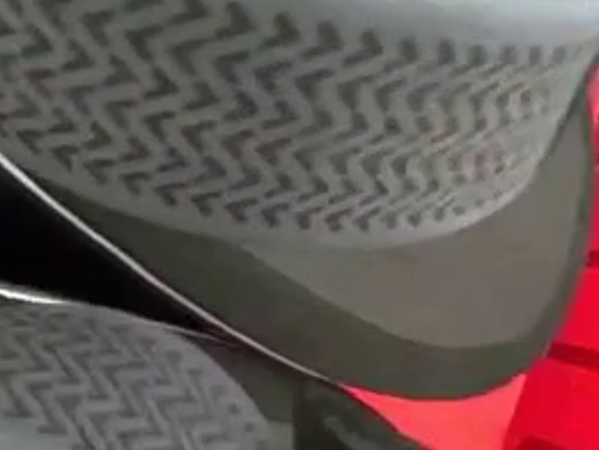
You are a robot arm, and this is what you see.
i need the depth for pixel (x=389, y=189)
A. 8.9 cm B. 19.3 cm

A

i need the depth for pixel (x=508, y=154)
A. 9.4 cm B. 6.0 cm

A

i need the depth for pixel (x=437, y=5)
A. 7.2 cm B. 4.3 cm C. 2.6 cm D. 12.0 cm

A

i need the depth for pixel (x=320, y=118)
A. 7.8 cm B. 5.2 cm

A

i need the depth for pixel (x=24, y=219)
A. 8.9 cm B. 2.5 cm C. 1.3 cm D. 4.7 cm

A

